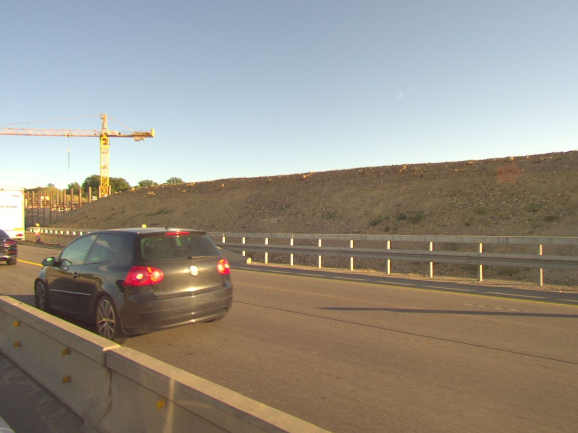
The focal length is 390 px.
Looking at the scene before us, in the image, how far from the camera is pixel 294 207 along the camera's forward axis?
23698mm

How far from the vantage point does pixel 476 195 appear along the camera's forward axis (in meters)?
17.3

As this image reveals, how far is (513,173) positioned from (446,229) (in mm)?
4793

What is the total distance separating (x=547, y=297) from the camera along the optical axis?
7450mm

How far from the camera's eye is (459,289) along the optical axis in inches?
333

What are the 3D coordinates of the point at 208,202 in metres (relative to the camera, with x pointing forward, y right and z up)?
(30.29, -6.32, 1.06)

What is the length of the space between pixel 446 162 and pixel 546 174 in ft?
18.2

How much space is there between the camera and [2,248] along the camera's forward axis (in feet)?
41.6

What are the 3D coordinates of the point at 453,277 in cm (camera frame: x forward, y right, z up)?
(1090, 466, -169)

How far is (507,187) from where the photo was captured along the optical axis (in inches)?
660

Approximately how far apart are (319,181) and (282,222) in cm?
463

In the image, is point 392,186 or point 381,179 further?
point 381,179

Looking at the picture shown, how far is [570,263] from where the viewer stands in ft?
28.1

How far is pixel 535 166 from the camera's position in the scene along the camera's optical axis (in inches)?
691

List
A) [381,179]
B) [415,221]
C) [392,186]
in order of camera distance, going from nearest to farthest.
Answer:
[415,221], [392,186], [381,179]

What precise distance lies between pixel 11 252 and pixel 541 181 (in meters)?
20.3

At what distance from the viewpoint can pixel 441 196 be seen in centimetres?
1846

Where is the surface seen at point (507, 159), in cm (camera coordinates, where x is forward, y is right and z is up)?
(1877, 1065, 272)

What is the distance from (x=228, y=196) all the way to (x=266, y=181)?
10.4 ft

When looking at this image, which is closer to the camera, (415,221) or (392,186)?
(415,221)

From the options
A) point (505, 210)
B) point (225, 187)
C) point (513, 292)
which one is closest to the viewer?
point (513, 292)

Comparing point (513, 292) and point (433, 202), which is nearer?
point (513, 292)

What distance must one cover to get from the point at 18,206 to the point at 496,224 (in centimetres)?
2931
